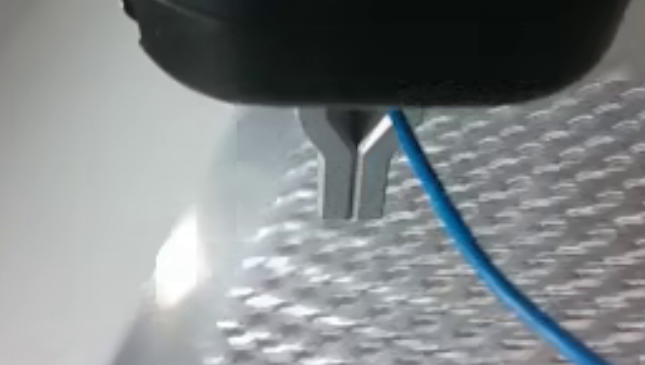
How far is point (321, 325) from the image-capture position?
0.36 metres

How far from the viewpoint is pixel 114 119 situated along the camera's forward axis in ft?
1.72

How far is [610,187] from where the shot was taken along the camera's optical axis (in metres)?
0.35

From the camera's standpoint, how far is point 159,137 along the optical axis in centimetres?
49.3

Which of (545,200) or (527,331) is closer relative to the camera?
(527,331)

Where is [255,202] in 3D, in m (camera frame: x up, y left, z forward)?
(-0.011, 0.037, 0.418)

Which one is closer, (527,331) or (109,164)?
(527,331)

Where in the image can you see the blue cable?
(512, 300)

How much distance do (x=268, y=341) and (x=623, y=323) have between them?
157mm

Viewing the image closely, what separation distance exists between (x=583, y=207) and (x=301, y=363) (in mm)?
146

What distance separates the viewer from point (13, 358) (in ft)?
1.40

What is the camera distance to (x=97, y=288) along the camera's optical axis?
17.01 inches

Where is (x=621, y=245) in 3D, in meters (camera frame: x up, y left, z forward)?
(-0.027, -0.128, 0.334)

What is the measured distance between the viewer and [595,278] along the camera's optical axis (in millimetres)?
330

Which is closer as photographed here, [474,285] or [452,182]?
[474,285]

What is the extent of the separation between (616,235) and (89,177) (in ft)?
1.06

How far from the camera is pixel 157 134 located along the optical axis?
1.625 feet

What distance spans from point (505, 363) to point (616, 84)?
152 millimetres
